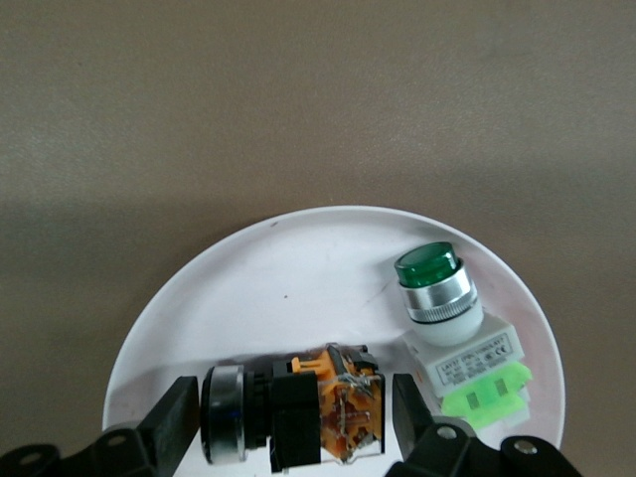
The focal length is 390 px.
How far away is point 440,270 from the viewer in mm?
140

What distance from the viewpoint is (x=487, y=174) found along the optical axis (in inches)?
6.34

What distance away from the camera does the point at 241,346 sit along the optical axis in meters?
0.162

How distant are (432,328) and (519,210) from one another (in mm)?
67

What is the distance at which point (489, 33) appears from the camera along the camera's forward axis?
0.498 feet

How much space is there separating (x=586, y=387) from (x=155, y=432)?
19.1 cm

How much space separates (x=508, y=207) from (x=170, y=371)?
0.158 meters

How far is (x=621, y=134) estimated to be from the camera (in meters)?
0.164

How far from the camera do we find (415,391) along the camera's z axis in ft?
0.452

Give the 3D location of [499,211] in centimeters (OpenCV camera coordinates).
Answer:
(7.6, -1.3, 16.4)

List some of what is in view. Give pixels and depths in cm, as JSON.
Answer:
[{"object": "orange switch", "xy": [298, 415], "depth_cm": 13.8}, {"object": "green switch", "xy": [452, 333], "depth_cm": 14.2}]

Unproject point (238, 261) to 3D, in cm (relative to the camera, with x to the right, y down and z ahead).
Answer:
(-3.3, 0.8, 15.2)

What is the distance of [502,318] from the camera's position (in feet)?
0.478

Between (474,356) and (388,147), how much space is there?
87mm

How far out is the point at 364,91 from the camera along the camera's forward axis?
151mm

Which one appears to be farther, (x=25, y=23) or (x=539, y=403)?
(x=539, y=403)
